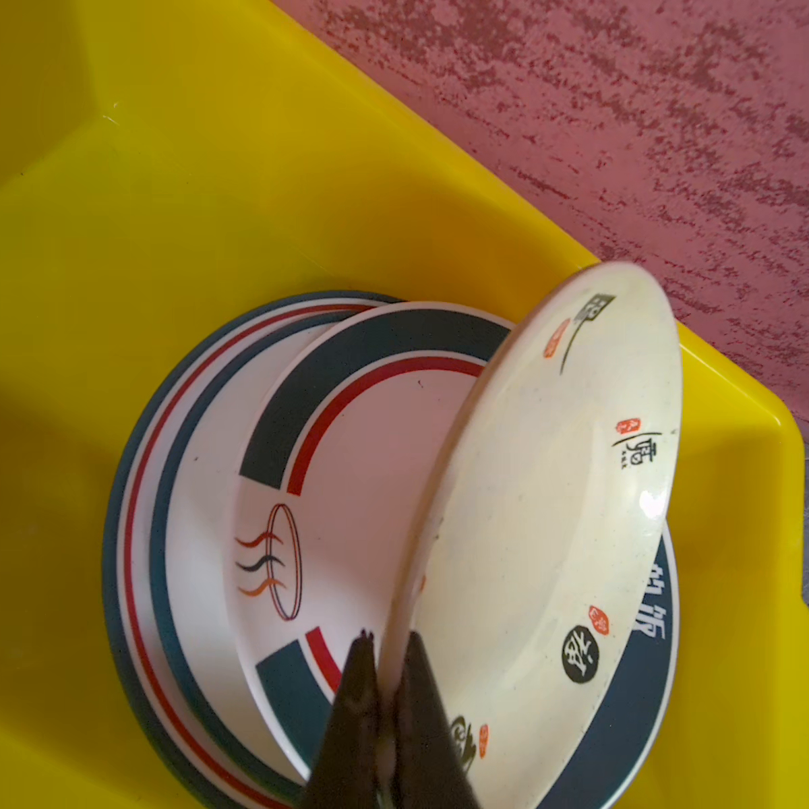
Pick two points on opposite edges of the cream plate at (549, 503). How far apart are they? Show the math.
True size ≈ 13.2 cm
Edge pixels: (471, 732), (628, 263)
Size in the image = √((628 - 471)² + (732 - 263)²) = 495 px
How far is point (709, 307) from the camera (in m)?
0.30
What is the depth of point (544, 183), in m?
0.24
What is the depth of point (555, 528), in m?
0.16
